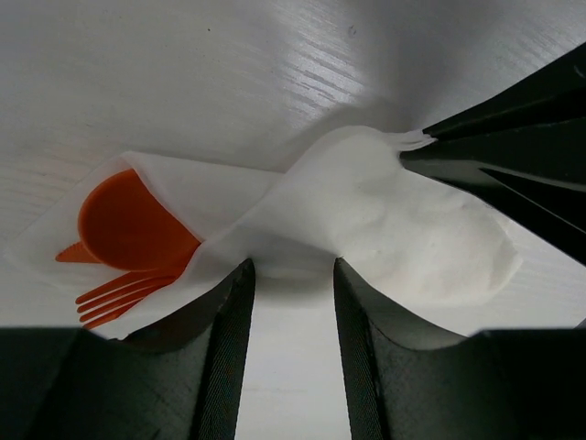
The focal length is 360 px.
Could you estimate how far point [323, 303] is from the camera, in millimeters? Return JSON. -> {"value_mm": 176}
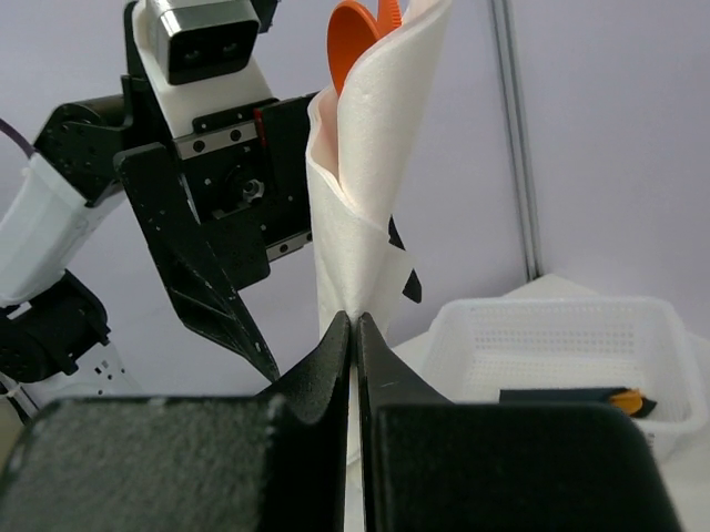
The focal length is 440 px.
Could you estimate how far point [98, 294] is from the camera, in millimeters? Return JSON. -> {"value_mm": 723}
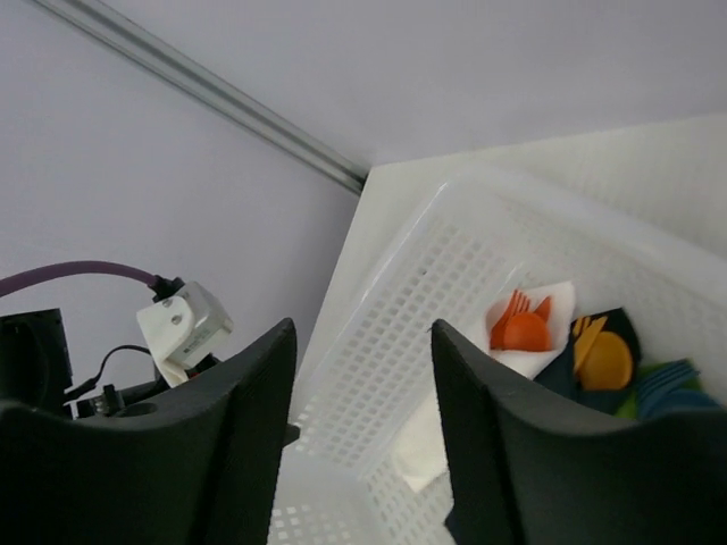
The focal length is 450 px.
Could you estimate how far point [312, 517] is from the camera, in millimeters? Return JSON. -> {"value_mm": 383}
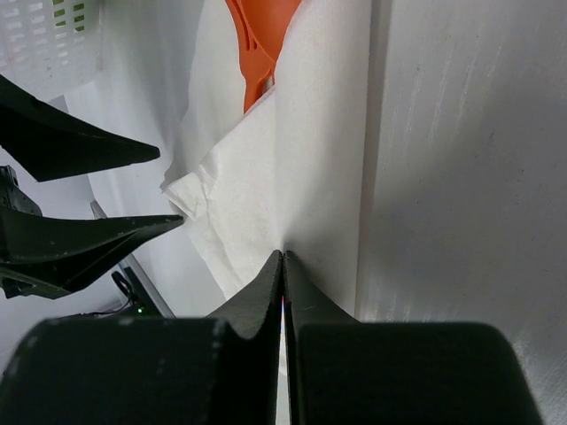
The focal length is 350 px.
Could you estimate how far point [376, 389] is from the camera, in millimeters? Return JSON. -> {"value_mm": 31}
